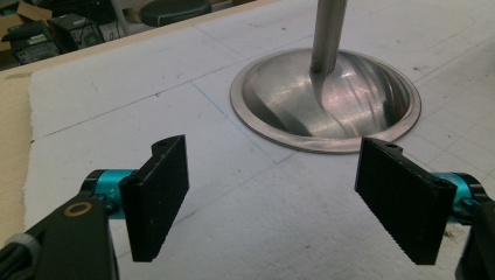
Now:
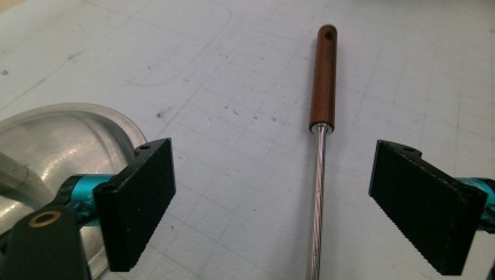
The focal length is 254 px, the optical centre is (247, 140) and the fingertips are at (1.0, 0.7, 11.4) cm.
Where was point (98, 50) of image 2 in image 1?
[350, 27]
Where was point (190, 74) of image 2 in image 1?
[440, 50]
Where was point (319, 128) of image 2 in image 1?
out of view
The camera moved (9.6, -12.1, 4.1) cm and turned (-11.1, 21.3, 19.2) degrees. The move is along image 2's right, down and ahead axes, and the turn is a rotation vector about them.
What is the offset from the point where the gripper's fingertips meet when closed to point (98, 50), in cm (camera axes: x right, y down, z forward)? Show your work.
In image 1: (350, 27)
Lens distortion: small
Corrected for the turn = (350, 27) rotated by (11.1, -21.3, -19.2) degrees = (205, -45)
Disparity in x = 205 - 98 = 107 px
Pixels from centre = 205 - 247 = -42 px
Depth = (focal length * move right - pixels from centre * move ahead) / disparity = (254 * 9.6 - (-42) * 4.1) / 107 = (2438.4 - (-172.2)) / 107 = 2610.6 / 107 = 24.4 cm
Right of the camera ≈ -14.5 cm
Down from the camera ≈ -8.7 cm
Offset = (right, down, depth) - fingertips = (-14.5, -8.7, 24.4) - (1.0, 0.7, 11.4) = (-15.5, -9.4, 13.0) cm
Between the fingers? no
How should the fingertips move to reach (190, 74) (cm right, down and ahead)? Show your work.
In image 1: (440, 50)
Lens distortion: small
Corrected for the turn = (440, 50) rotated by (11.1, -21.3, -19.2) degrees = (290, -31)
Disparity in y = -31 - 74 = -105 px
Pixels from centre = -31 - 140 = -171 px
Depth = (focal length * move down - pixels from centre * move ahead) / disparity = (254 * (-12.1) - (-171) * 4.1) / (-105) = (-3073.4 - (-701.1)) / (-105) = -2372.3 / (-105) = 22.6 cm
Right of the camera = (x - centre x) * depth / focal length = (190 - 247) * 22.6 / 254 = -5.1 cm
Down from the camera = (y - centre y) * depth / focal length = (74 - 140) * 22.6 / 254 = -5.9 cm
Offset = (right, down, depth) - fingertips = (-5.1, -5.9, 22.6) - (1.0, 0.7, 11.4) = (-6.1, -6.6, 11.2) cm
Between the fingers? no
